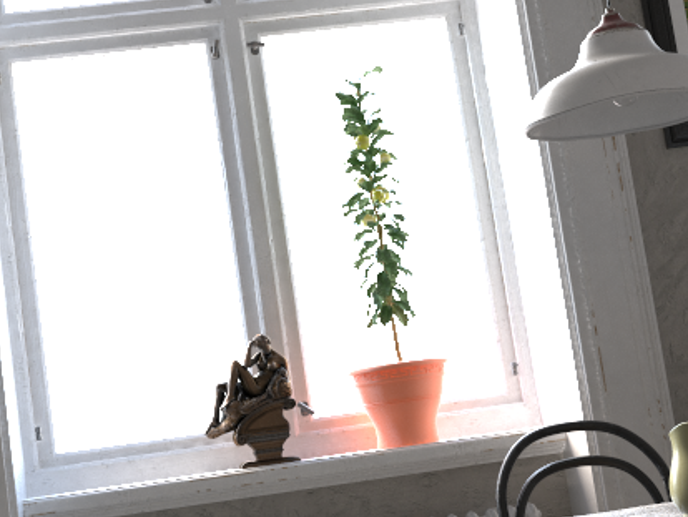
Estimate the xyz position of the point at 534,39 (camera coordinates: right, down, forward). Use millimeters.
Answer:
(468, -541, 3639)

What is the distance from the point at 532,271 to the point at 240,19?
1031 mm

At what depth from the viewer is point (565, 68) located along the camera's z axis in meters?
3.64

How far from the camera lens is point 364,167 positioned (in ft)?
12.5

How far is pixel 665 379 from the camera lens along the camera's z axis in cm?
356

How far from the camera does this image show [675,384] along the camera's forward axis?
360cm

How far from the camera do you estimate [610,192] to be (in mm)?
3607

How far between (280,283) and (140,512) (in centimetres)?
72

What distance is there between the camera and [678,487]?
2682 mm

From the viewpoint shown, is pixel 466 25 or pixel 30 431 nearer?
pixel 30 431

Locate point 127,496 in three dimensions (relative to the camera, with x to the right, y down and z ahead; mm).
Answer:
(-522, 571, 3531)

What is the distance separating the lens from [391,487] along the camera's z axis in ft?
12.1

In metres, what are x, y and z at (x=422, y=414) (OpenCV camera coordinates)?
(0.20, 0.39, 3.69)

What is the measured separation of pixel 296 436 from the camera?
12.5 feet

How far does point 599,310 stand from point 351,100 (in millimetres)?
844

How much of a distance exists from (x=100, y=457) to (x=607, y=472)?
4.17 feet

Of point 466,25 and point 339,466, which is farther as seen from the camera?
point 466,25

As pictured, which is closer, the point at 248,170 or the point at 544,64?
the point at 544,64

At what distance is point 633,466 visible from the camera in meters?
3.31

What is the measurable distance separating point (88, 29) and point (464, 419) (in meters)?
1.43

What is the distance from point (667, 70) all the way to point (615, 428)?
111cm
